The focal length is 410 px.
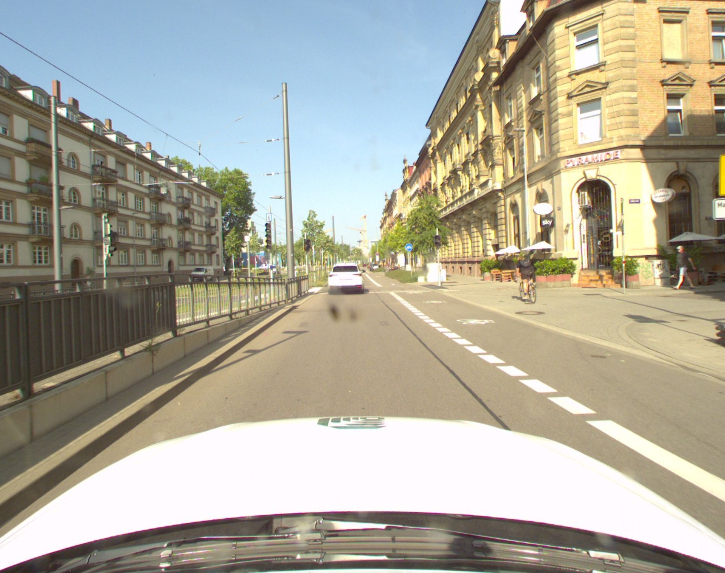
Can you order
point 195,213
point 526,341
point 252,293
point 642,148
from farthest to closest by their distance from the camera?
point 195,213
point 642,148
point 252,293
point 526,341

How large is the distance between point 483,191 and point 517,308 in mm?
20110

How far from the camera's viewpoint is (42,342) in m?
3.59

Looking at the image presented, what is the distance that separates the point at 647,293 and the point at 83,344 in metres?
18.3

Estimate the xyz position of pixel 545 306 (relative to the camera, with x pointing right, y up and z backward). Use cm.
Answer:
(548, -57, -1270)

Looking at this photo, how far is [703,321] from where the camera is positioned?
9.30 metres

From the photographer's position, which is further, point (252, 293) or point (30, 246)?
point (30, 246)

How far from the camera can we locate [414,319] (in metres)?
11.0

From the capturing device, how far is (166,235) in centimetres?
5355

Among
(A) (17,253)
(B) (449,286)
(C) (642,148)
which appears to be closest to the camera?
(C) (642,148)

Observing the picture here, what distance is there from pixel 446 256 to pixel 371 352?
42516 millimetres

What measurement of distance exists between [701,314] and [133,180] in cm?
5132

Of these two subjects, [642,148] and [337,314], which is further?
[642,148]

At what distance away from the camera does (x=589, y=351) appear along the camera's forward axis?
6941 millimetres

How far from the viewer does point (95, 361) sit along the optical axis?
178 inches

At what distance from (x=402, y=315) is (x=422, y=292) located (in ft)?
29.3

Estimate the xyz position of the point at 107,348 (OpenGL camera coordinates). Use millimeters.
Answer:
(-2862, -673, -4537)

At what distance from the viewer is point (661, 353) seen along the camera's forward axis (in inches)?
262

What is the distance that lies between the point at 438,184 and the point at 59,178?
125 ft

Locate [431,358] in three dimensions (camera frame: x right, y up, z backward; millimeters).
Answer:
(1053, -1100, -6587)

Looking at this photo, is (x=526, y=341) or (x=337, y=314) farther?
(x=337, y=314)

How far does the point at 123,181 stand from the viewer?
43.7 metres

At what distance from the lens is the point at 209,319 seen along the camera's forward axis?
768 cm
